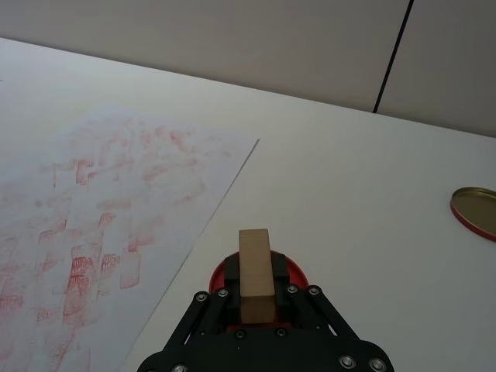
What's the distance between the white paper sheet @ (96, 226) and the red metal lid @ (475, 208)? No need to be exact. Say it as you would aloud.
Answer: thirty-one centimetres
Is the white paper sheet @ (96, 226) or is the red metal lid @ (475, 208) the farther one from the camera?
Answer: the red metal lid
